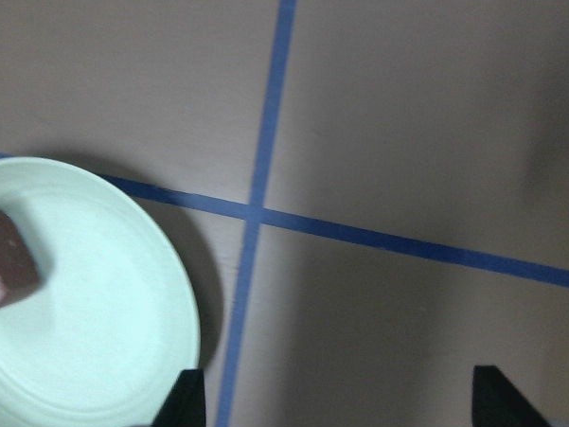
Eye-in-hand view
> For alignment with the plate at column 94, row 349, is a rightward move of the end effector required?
no
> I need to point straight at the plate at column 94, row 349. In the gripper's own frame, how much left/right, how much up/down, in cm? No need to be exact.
left 15, then down 5
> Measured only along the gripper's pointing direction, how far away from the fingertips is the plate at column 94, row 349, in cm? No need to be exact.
14
